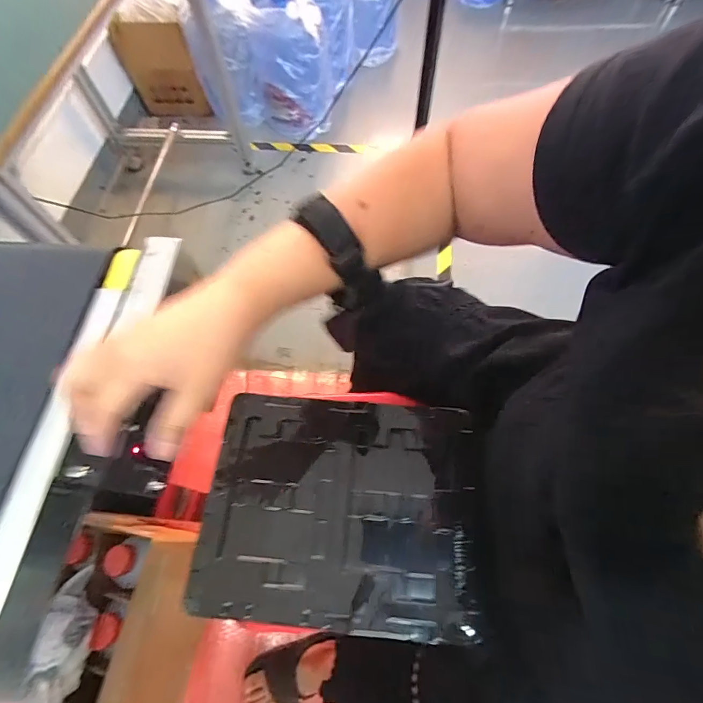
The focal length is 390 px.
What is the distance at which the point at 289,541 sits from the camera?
1.303 ft

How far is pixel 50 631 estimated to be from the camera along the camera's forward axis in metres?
0.611

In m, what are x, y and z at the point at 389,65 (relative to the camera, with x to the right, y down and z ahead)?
(0.177, -1.337, 1.829)

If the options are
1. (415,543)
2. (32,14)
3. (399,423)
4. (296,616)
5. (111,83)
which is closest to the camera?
(296,616)

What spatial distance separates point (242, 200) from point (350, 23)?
33.55 inches

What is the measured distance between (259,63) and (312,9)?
0.256 meters

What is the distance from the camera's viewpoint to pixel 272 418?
17.70 inches

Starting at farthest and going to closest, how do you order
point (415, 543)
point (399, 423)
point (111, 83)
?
1. point (111, 83)
2. point (399, 423)
3. point (415, 543)

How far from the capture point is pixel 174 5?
4.521 feet

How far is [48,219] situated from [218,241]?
0.815 meters

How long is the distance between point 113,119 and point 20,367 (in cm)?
119.4

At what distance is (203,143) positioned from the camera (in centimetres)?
145.1

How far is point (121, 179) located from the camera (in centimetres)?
157.1

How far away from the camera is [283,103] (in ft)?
4.993

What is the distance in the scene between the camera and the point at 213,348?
0.801ft

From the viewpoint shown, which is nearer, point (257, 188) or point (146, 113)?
point (257, 188)

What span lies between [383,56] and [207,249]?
1.226 m

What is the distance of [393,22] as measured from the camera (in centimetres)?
169.3

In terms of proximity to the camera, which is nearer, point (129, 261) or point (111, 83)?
point (129, 261)

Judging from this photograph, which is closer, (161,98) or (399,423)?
(399,423)

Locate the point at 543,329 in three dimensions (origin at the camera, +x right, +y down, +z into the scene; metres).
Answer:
(0.246, -0.028, 0.501)

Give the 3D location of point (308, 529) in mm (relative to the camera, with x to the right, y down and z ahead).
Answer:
(-44, 183, 402)

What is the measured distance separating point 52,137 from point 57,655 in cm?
151.2
